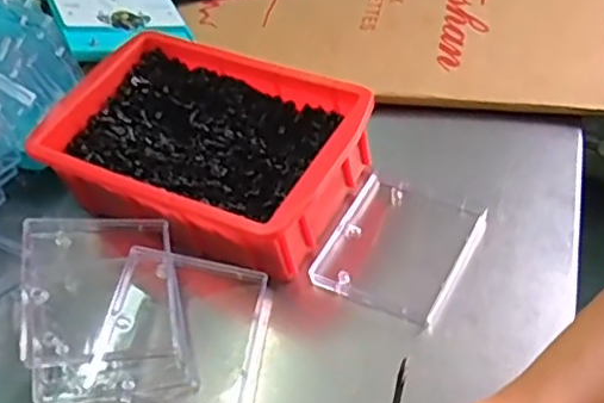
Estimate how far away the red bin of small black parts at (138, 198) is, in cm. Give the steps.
Edges: (60, 101), (352, 194)
Actual size ≈ 20.7 cm
Apparent size = √((352 − 60)² + (194 − 101)²) = 306 px
Focal length ≈ 670 px
Depth = focal length × actual size ÷ apparent size = 670 × 20.7 ÷ 306 = 45.3 cm
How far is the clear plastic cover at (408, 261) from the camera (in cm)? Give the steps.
Edges: (337, 223), (462, 276)
Actual size ≈ 9.0 cm
Apparent size = √((462 − 337)² + (276 − 223)²) = 136 px
Depth = focal length × actual size ÷ apparent size = 670 × 9.0 ÷ 136 = 44.3 cm
